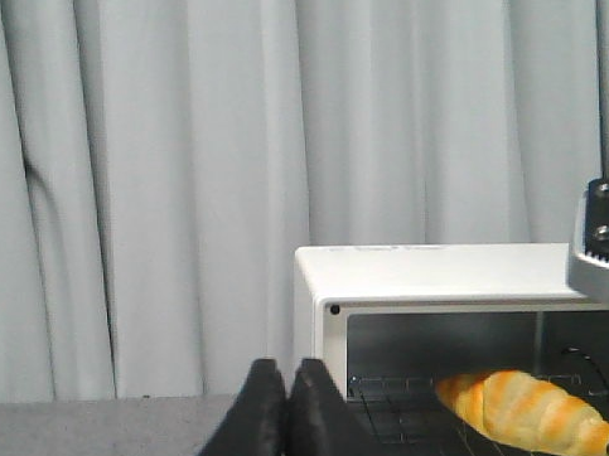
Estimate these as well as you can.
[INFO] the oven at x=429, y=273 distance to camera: 53.2 cm
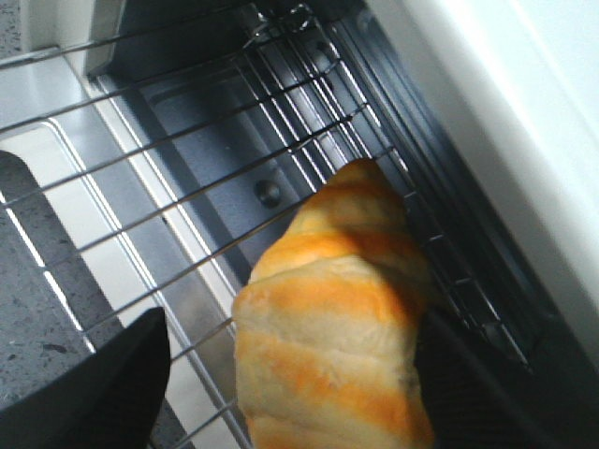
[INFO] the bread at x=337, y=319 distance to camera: 13.0 cm
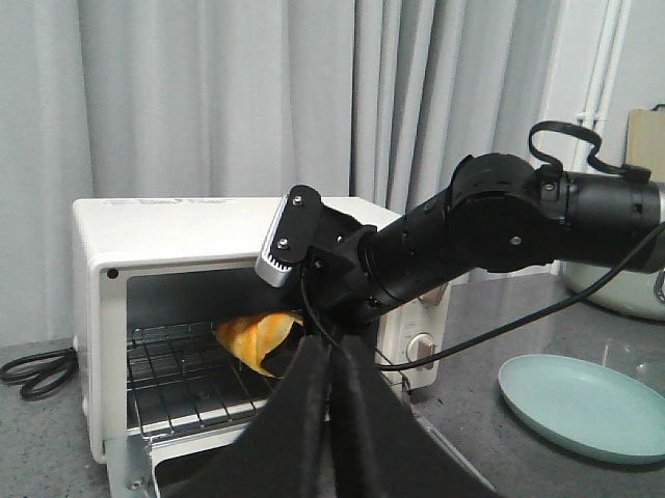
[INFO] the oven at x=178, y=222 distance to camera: 48.3 cm
